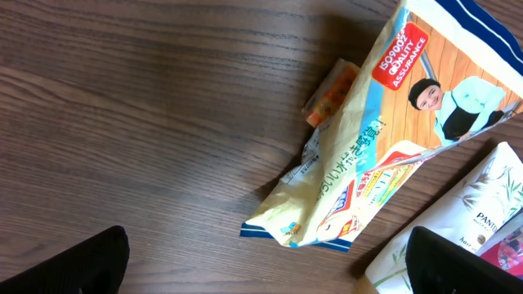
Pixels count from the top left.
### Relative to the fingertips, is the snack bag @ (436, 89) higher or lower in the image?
The snack bag @ (436, 89) is higher in the image.

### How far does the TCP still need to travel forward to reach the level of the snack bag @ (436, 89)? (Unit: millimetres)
Approx. 70 mm.

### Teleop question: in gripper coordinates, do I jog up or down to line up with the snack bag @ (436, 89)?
It's up in the gripper's frame.

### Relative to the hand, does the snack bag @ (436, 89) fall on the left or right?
Pretty sure it's right.

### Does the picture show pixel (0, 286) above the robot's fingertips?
No.

